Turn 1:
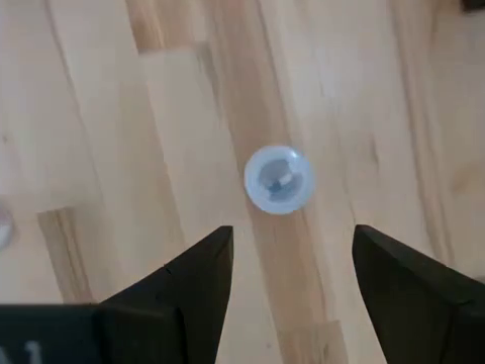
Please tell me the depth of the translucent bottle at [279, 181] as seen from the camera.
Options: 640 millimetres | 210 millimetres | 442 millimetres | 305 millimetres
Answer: 210 millimetres
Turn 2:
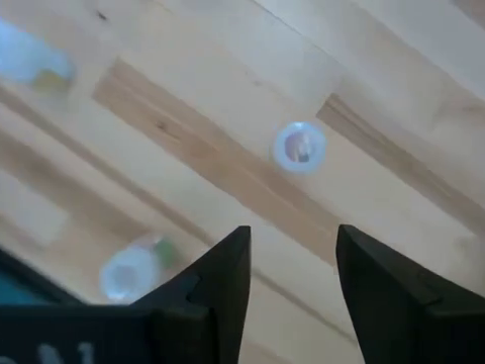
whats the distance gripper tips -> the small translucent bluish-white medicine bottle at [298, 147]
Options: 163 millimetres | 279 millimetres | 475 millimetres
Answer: 163 millimetres
